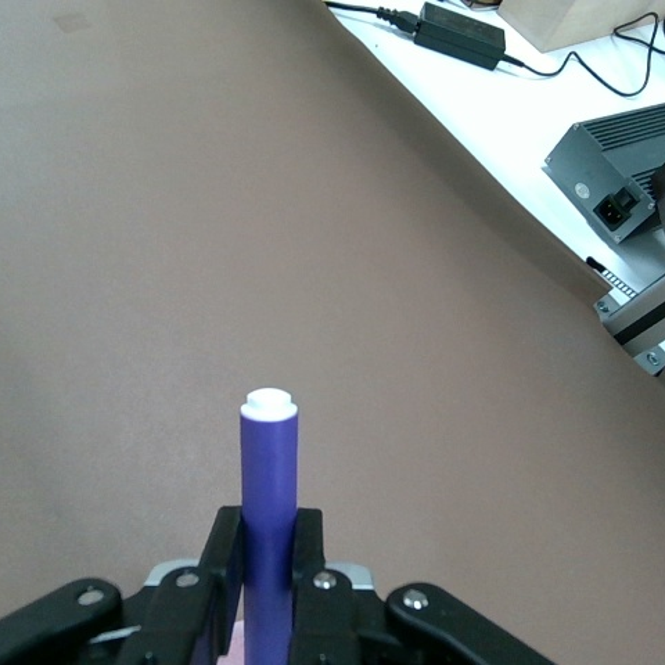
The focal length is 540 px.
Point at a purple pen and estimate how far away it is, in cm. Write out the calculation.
Location: (266, 513)
Endpoints: (244, 526), (294, 526)
Apparent size = 294 - 244 = 50 px
True size ~ 1.4 cm
Distance = focal length * true size / apparent size = 540 * 1.4 / 50 = 15.1 cm
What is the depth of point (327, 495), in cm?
32.9
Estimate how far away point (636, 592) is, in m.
0.343
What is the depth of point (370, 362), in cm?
38.4
